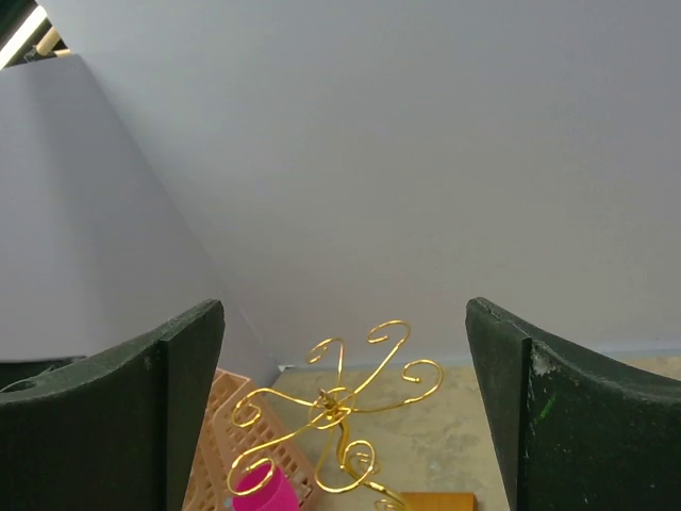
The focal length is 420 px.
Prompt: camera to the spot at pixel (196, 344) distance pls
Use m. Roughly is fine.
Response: About 0.12 meters from the camera.

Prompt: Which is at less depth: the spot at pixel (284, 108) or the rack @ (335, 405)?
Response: The rack @ (335, 405) sits closer.

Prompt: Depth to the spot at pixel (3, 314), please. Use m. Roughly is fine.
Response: Depth: 0.74 meters.

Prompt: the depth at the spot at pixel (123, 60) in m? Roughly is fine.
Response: Somewhere near 0.86 meters.

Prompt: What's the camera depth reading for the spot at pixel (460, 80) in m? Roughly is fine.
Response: That's 0.63 meters.

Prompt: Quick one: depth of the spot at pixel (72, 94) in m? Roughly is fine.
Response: I'd say 0.87 meters.

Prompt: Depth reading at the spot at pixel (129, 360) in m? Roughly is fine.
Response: About 0.09 meters from the camera.

